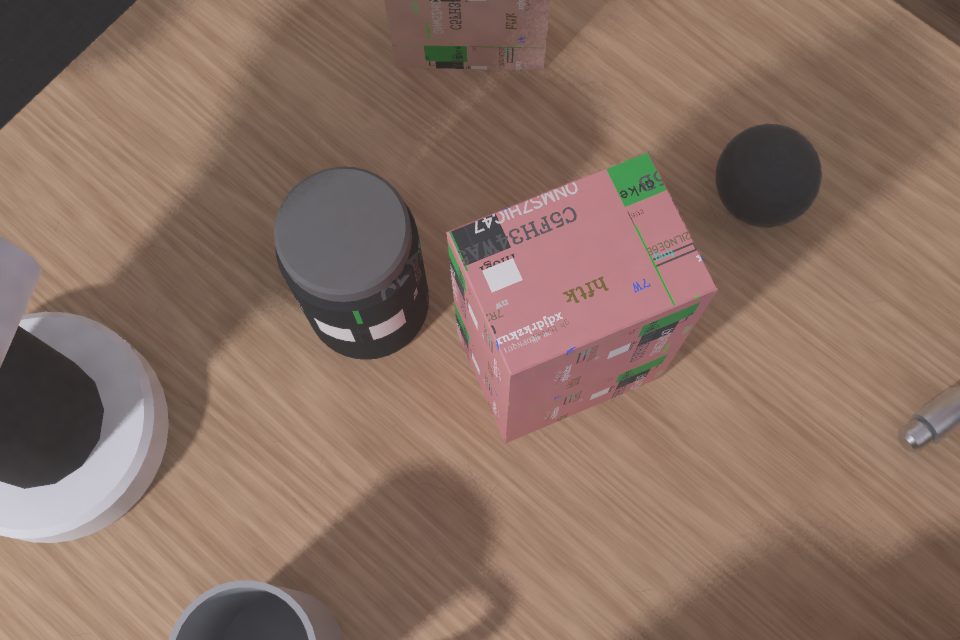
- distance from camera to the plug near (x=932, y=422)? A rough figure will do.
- 590 millimetres
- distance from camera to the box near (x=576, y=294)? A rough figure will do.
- 459 millimetres
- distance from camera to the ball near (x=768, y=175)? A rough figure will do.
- 591 millimetres
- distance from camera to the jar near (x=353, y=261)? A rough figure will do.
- 511 millimetres
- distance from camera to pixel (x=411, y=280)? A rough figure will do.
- 540 millimetres
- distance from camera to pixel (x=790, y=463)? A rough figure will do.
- 604 millimetres
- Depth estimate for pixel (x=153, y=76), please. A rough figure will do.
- 670 millimetres
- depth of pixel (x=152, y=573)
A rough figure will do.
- 592 millimetres
